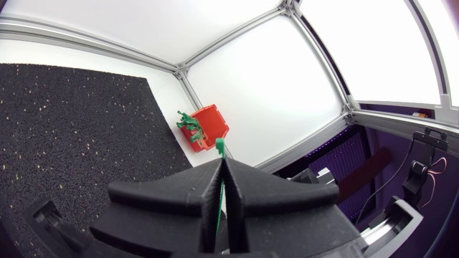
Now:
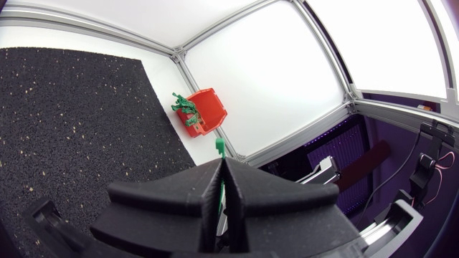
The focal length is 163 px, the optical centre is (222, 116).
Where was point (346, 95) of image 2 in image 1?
[343, 107]
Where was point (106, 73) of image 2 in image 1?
[115, 92]
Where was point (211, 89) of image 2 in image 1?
[214, 106]
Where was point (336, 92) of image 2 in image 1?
[334, 104]
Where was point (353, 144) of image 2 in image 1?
[354, 152]
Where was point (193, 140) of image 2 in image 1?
[197, 155]
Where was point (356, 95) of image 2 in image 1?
[354, 106]
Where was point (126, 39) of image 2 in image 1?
[132, 57]
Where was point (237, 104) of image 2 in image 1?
[238, 119]
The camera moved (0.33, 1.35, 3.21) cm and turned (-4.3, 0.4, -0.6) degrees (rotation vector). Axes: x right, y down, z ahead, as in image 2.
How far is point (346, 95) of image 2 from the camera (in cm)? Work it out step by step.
Same point in image 1: (343, 107)
Lens distortion: too large to triangulate
Estimated depth ≈ 70.4 cm
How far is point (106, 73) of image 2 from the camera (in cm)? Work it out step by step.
Same point in image 1: (115, 92)
Lens distortion: too large to triangulate
Estimated depth ≈ 31.8 cm
